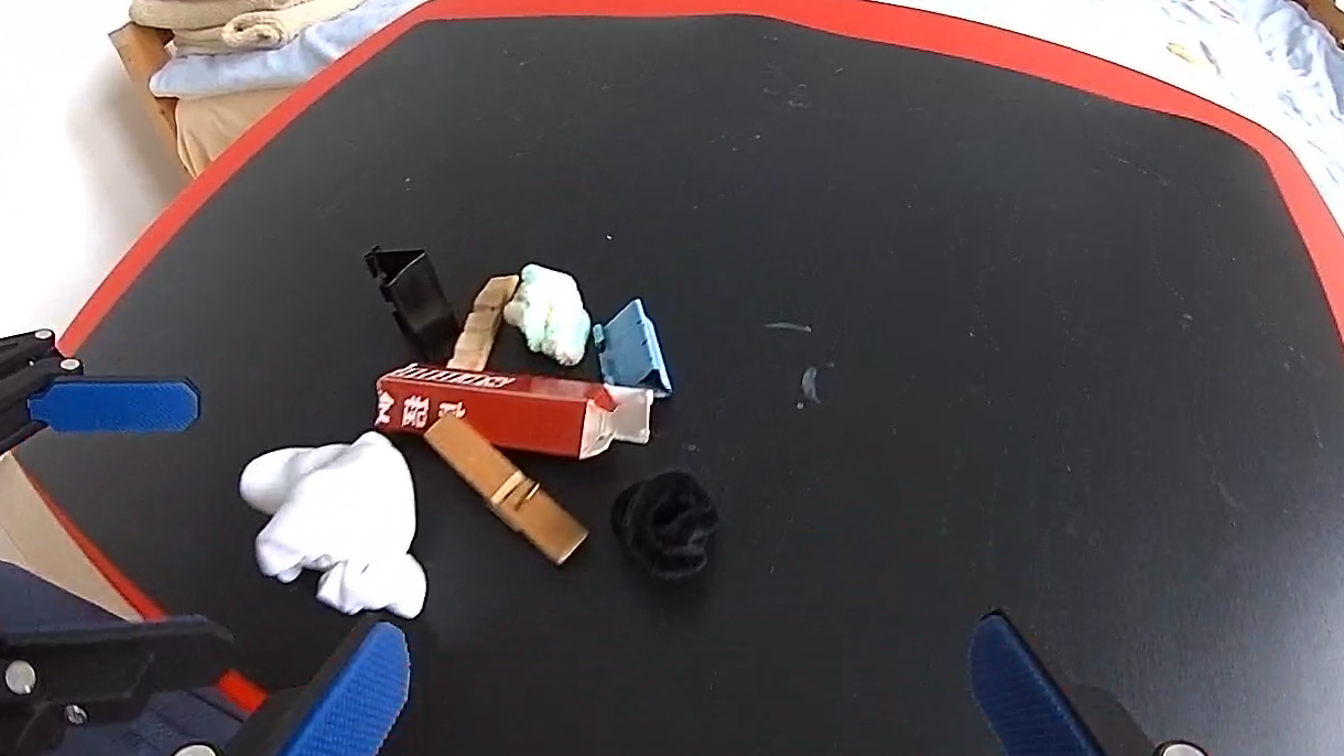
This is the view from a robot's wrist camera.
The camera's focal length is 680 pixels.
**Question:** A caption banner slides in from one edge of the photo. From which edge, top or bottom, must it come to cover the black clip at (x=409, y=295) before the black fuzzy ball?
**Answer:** Top.

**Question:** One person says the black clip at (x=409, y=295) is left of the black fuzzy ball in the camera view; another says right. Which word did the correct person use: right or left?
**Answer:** Left.

